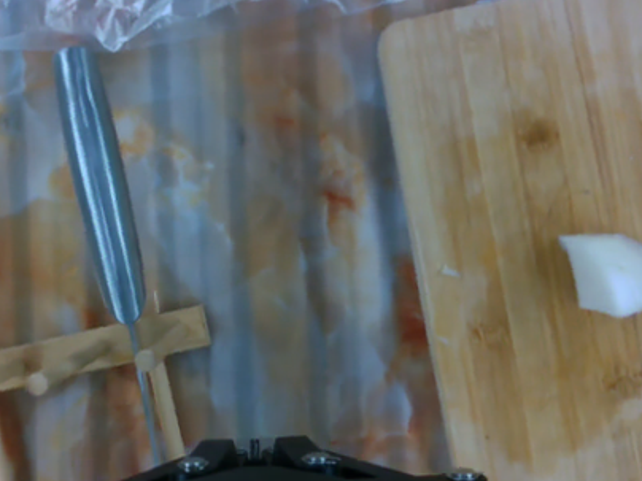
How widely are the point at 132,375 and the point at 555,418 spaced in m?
0.215

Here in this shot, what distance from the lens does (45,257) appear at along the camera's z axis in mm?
375

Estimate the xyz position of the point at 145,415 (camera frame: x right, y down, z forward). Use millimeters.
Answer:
(-93, 92, 371)

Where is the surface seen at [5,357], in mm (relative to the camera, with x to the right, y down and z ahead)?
(-164, 61, 361)

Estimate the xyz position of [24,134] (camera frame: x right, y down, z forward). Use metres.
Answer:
(-0.159, -0.057, 0.376)

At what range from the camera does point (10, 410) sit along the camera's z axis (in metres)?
0.371

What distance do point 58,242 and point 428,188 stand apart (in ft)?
0.643

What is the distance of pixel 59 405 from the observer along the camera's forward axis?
1.219 ft

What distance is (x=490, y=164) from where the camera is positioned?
0.364 metres

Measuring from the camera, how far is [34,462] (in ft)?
1.216

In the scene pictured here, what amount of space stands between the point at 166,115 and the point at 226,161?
0.040 meters

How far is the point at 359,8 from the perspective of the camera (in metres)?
0.379

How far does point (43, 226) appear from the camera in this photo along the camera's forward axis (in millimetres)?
375

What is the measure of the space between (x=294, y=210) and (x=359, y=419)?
0.115m

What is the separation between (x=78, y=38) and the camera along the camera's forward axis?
374mm

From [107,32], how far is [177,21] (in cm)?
3.8

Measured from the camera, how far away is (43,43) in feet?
1.229

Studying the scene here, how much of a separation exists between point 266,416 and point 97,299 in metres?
0.109
